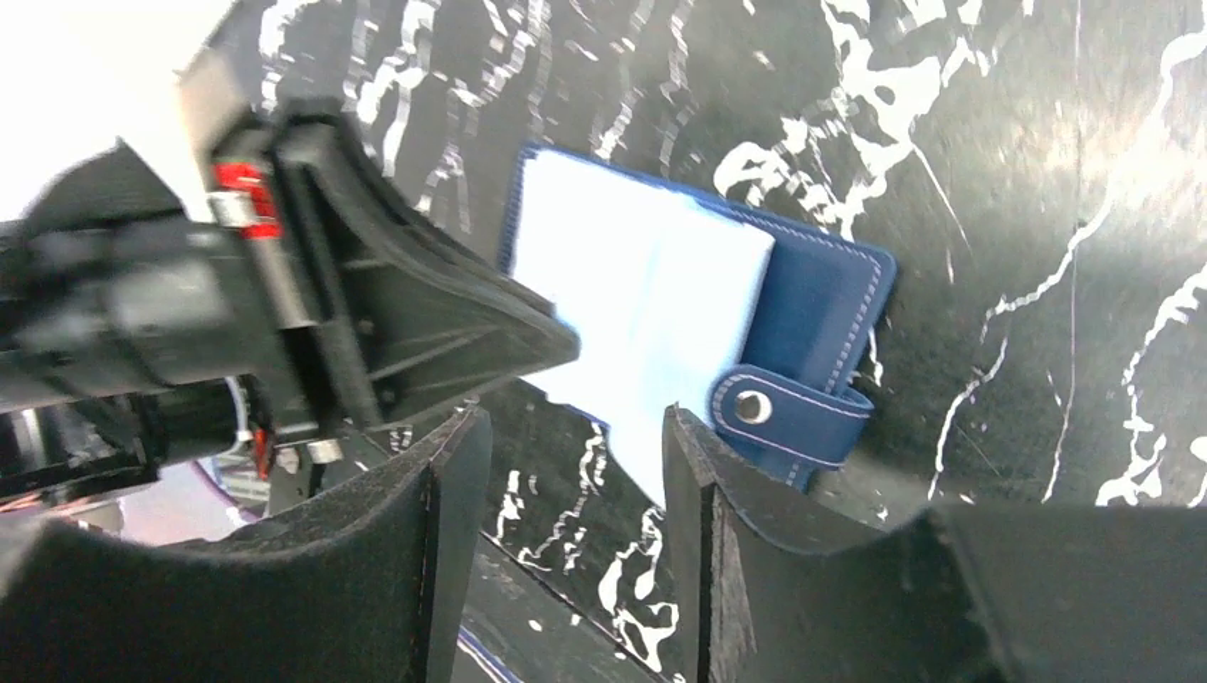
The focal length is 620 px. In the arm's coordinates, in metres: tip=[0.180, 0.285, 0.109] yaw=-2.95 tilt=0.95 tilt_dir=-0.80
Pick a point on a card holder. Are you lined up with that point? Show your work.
Card holder: pixel (786, 411)
Going straight down, the gripper lands at: (711, 377)
Gap right in the image ≈ 0.030 m
Gap up in the image ≈ -0.006 m
Image right, in the arm's axes = (cos(yaw), sin(yaw)) = (cos(-2.95), sin(-2.95)) = (-0.982, -0.190)
Image up, in the arm's axes = (-sin(yaw), cos(yaw)) = (0.190, -0.982)
Move = gap right × image right + gap up × image up = 0.030 × (-0.982, -0.190) + (-0.006) × (0.190, -0.982) = (-0.031, 0.000) m
New position = tip + move = (0.180, 0.285) + (-0.031, 0.000) = (0.149, 0.285) m
Distance to move = √((-0.031)² + 0.000²) = 0.031 m
Lined up (within 0.02 m)? 0.031 ≥ 0.02, so no
